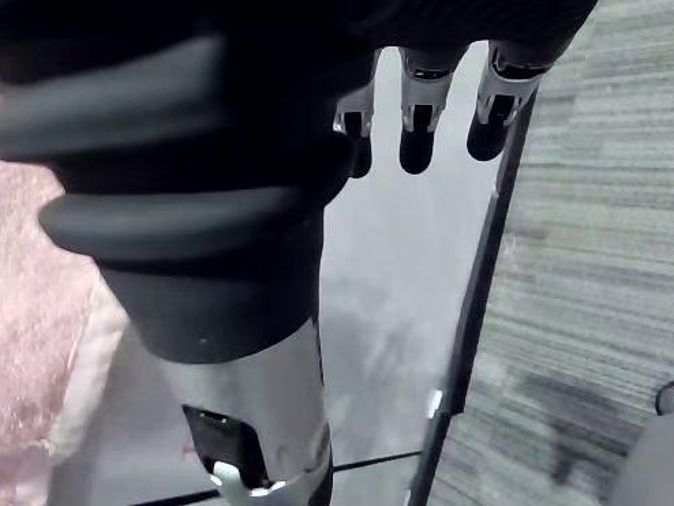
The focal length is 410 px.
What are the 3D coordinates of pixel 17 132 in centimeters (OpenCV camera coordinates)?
(-3.7, -1.4, 4.9)

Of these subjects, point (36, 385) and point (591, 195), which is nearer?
point (36, 385)

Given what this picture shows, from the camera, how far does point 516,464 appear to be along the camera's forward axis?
58.2 centimetres

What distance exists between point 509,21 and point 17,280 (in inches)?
11.14

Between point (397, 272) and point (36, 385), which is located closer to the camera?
point (36, 385)

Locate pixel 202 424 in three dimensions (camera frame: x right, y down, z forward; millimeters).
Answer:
(-20, 26, 64)

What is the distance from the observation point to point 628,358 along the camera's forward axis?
0.53 m

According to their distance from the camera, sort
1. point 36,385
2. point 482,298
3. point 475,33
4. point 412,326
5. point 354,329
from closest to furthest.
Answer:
point 475,33, point 36,385, point 354,329, point 412,326, point 482,298

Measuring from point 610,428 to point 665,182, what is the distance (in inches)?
13.60

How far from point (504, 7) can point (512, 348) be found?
640 millimetres

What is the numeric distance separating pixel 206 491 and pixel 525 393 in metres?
0.46

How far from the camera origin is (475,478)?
2.010ft

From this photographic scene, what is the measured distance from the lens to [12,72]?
4.5 cm

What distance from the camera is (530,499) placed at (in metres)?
0.56

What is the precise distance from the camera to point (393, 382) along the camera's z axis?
1.861ft

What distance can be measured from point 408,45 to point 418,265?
0.51m

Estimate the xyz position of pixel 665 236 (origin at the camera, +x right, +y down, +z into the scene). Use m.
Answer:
(0.445, -0.022, 0.537)

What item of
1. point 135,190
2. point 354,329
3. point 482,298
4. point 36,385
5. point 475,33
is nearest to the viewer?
point 135,190

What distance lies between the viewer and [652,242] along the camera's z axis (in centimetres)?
54.5

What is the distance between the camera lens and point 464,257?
26.43 inches

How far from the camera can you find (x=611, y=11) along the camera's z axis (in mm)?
660

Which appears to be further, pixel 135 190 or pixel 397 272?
pixel 397 272
